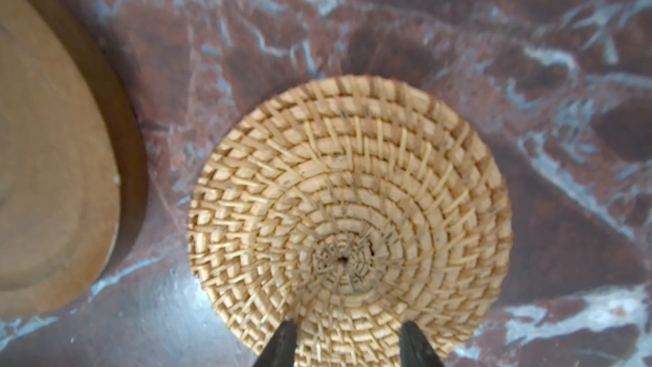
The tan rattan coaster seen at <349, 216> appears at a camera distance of 3.2 inches.
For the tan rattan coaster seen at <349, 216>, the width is 4.0 inches.
